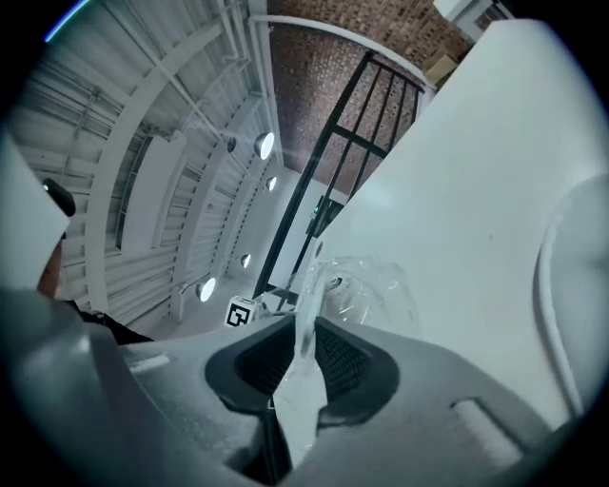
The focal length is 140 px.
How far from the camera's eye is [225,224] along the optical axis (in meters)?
4.076

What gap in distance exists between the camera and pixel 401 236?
15.8 cm

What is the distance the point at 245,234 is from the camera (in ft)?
17.358

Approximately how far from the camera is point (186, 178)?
191.6 cm

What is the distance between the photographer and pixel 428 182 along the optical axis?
0.132 metres

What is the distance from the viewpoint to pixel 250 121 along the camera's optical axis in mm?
2715

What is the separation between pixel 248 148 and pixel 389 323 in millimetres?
4541

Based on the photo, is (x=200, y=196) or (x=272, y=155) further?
(x=272, y=155)

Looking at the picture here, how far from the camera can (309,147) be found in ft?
12.098

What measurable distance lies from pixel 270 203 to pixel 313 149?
4.692 meters

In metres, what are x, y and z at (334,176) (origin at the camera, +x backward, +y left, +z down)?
(-1.009, -0.210, -0.513)

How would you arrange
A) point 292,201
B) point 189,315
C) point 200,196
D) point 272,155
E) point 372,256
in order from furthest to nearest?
point 272,155
point 189,315
point 200,196
point 292,201
point 372,256

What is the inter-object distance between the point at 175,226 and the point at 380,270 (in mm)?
3218

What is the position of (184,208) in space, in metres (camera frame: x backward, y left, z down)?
(-2.169, 2.280, -0.674)

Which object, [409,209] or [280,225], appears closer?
[409,209]

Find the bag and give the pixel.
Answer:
(366, 289)

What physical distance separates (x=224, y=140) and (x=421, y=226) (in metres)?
3.194

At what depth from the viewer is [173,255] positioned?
2.314m
